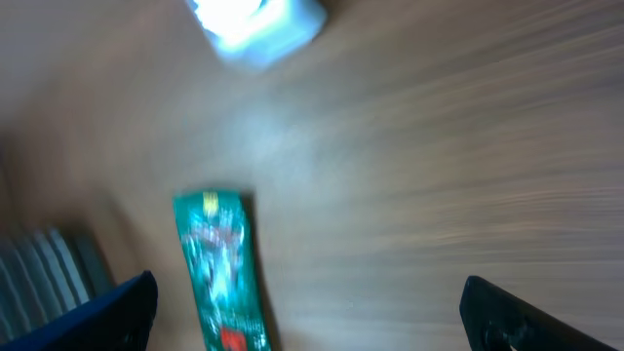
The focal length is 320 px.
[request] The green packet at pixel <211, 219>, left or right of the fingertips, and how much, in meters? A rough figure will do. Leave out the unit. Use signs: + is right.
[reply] -0.13
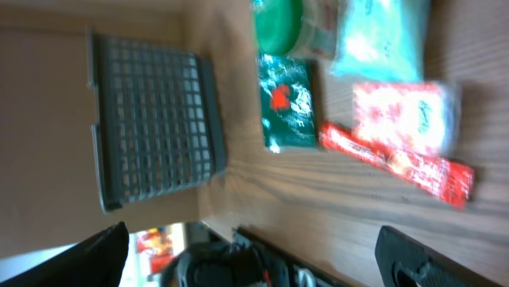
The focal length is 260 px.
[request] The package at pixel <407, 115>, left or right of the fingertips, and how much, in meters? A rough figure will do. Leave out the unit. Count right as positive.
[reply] 0.12
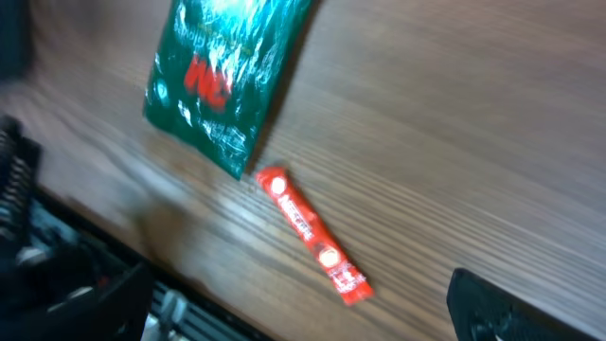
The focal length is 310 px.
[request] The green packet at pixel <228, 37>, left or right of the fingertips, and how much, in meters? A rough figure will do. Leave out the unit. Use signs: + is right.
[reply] -0.07
